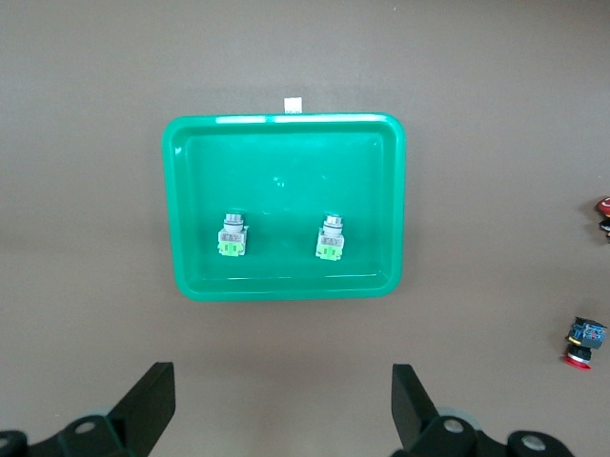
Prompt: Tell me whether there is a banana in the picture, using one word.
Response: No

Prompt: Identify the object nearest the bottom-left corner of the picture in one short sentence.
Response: It is a black gripper finger.

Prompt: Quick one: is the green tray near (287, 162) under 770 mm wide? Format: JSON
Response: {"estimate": true}

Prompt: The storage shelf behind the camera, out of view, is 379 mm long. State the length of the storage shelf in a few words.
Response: 379 mm

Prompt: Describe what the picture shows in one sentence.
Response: A green tray holding two small white and light-green components sits on a plain grey-brown surface, with black gripper fingers at the bottom and two other small parts at the right.

